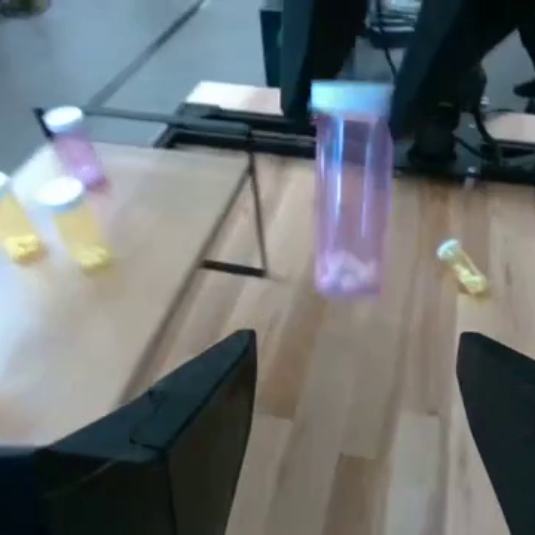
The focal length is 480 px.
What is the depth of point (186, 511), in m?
0.06
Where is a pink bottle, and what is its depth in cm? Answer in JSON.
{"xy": [63, 119], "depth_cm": 35.6}
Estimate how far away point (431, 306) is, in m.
0.49
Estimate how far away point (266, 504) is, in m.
0.37
